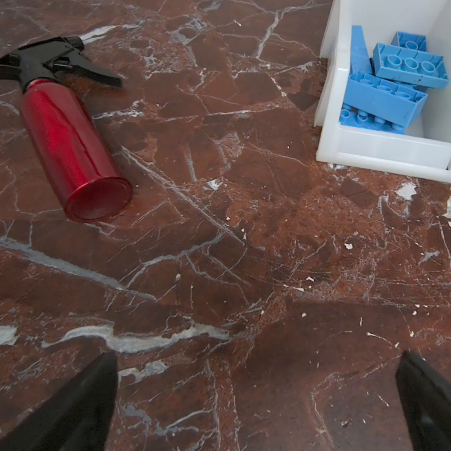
- remaining fingertip advance to the red spray bottle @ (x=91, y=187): 12.3 cm
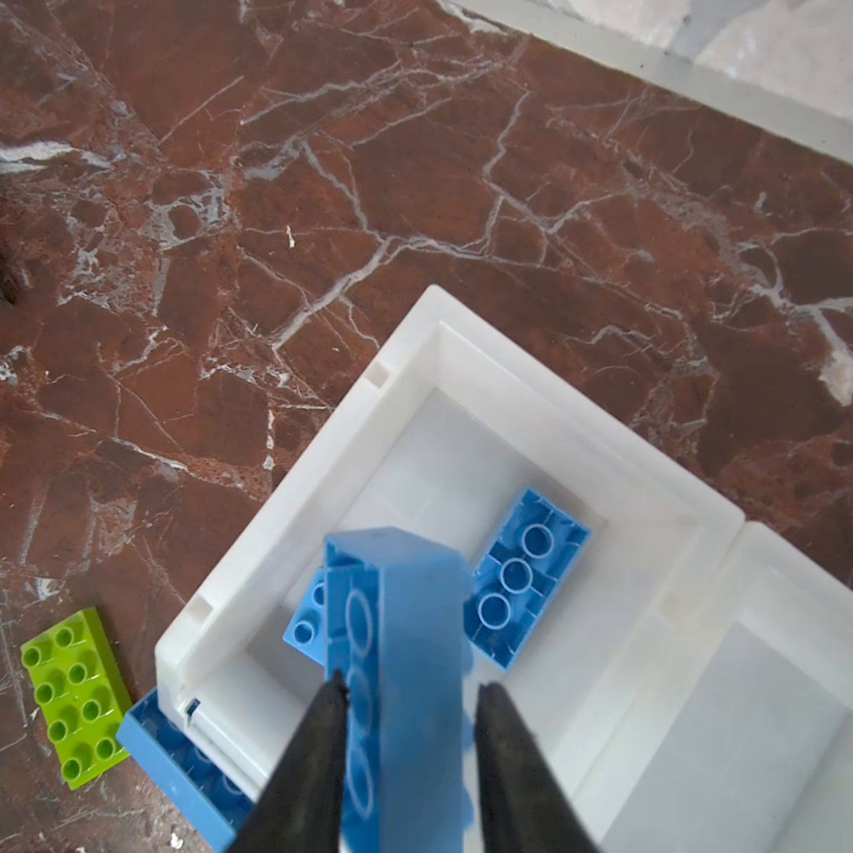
- remaining fingertip advance to the blue lego @ (x=534, y=549): 9.5 cm
